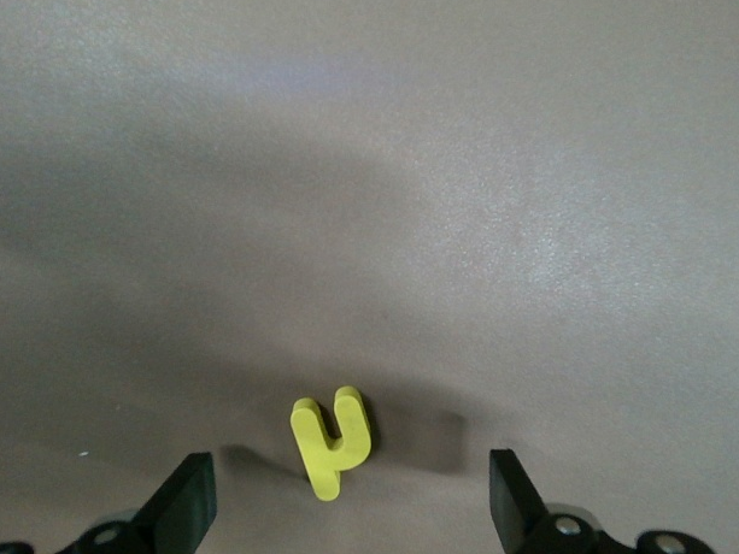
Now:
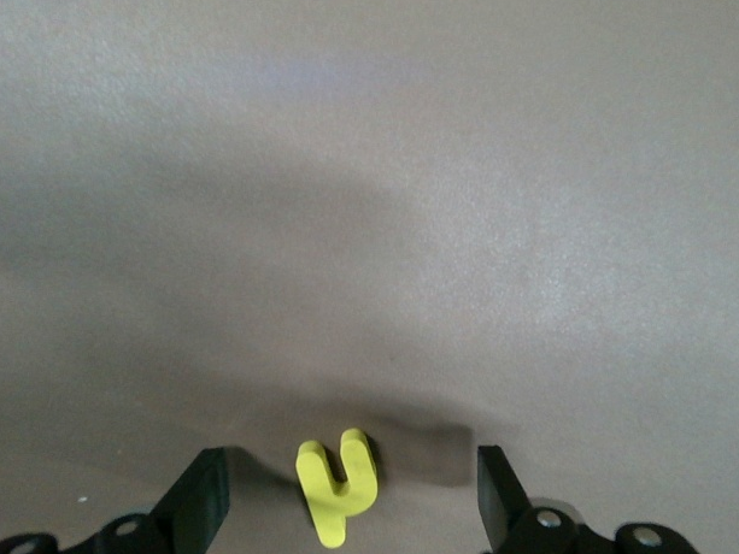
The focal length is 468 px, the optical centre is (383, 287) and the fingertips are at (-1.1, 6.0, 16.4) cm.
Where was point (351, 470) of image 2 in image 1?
[345, 426]
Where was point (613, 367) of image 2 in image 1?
[605, 326]
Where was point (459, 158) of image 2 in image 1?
[453, 114]
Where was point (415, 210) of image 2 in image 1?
[408, 167]
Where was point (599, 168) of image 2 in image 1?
[595, 123]
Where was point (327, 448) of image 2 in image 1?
[321, 405]
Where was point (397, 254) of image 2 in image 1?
[390, 213]
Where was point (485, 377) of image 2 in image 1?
[478, 336]
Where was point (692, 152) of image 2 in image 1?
[690, 107]
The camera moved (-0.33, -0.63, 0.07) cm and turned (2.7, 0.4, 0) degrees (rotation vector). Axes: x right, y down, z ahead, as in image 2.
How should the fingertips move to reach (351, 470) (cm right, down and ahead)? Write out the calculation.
In image 1: (345, 426)
Lens distortion: small
With the camera's turn undone = (345, 426) rotated by (-2.7, -0.4, 0) degrees = (341, 450)
Disparity in y = 450 - 470 = -20 px
Pixels from centre = 450 - 287 = 163 px
Depth = (focal length * move down - pixels from centre * move ahead) / disparity = (468 * (-0.63) - 163 * 0.07) / (-20) = (-294.84 - 11.41) / (-20) = -306.25 / (-20) = 15.3 cm
Right of the camera = (x - centre x) * depth / focal length = (351 - 383) * 15.3 / 468 = -1.0 cm
Down from the camera = (y - centre y) * depth / focal length = (470 - 287) * 15.3 / 468 = 6.0 cm
Offset = (right, down, depth) - fingertips = (-1.0, 6.0, 15.3) - (-1.1, 6.0, 16.4) = (0.1, 0.0, -1.1) cm
Is that point where the fingertips would close? yes
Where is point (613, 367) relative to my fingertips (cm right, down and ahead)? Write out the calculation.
In image 1: (605, 326)
Lens distortion: small
With the camera's turn undone = (605, 326) rotated by (-2.7, -0.4, 0) degrees = (602, 348)
Disparity in y = 348 - 367 = -19 px
Pixels from centre = 348 - 287 = 61 px
Depth = (focal length * move down - pixels from centre * move ahead) / disparity = (468 * (-0.63) - 61 * 0.07) / (-19) = (-294.84 - 4.27) / (-19) = -299.11 / (-19) = 15.7 cm
Right of the camera = (x - centre x) * depth / focal length = (613 - 383) * 15.7 / 468 = 7.7 cm
Down from the camera = (y - centre y) * depth / focal length = (367 - 287) * 15.7 / 468 = 2.7 cm
Offset = (right, down, depth) - fingertips = (7.7, 2.7, 15.7) - (-1.1, 6.0, 16.4) = (8.8, -3.3, -0.7) cm
Is that point where the fingertips would close? no
